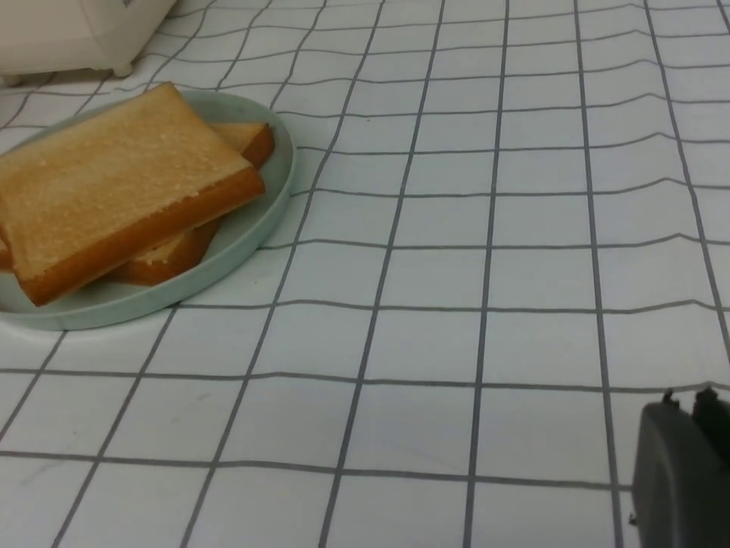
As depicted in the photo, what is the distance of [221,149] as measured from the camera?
0.346 meters

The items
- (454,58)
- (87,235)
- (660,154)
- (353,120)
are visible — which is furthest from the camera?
(454,58)

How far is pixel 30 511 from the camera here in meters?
0.261

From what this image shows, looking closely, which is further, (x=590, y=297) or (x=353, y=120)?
(x=353, y=120)

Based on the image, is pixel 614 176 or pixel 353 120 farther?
pixel 353 120

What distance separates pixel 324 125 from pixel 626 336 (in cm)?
23.1

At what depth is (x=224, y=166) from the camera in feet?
1.108

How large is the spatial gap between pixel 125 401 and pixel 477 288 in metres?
0.155

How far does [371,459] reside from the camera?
0.250m

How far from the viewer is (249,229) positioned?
338mm

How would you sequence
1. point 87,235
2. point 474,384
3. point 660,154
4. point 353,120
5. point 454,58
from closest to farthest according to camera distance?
point 474,384
point 87,235
point 660,154
point 353,120
point 454,58

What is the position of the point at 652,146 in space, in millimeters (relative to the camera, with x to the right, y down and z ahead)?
(151, -67, 355)

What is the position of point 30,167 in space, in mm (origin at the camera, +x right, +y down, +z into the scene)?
(-166, -53, 359)

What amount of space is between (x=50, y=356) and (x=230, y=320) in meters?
0.080

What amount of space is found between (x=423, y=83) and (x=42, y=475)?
306 millimetres

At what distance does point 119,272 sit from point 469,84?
0.778 feet

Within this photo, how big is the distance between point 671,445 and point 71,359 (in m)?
0.283

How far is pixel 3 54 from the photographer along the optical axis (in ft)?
1.601

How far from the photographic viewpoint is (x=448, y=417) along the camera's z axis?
0.841ft

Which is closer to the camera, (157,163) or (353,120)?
(157,163)

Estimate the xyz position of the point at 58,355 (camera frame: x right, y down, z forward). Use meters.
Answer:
(-0.136, 0.036, 0.318)

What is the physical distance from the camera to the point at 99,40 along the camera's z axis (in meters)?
0.474

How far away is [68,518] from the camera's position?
0.839ft
